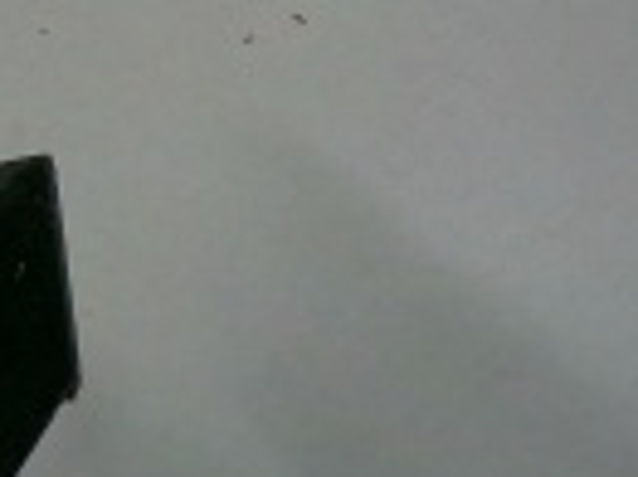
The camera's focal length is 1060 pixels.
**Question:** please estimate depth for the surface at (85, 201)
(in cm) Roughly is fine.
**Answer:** about 14cm

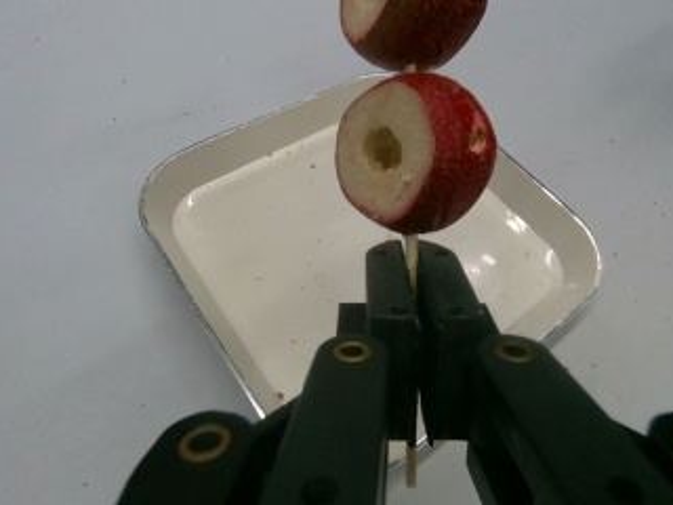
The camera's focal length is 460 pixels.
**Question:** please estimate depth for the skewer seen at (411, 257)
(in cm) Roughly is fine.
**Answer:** about 9cm

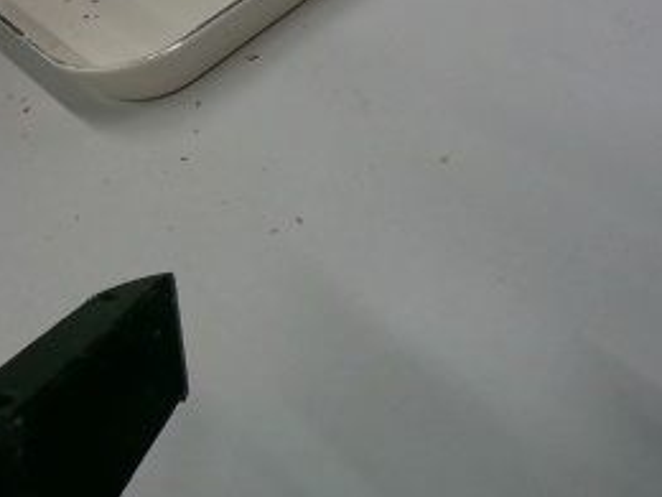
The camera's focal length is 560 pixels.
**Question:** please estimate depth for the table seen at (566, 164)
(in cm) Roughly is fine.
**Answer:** about 14cm

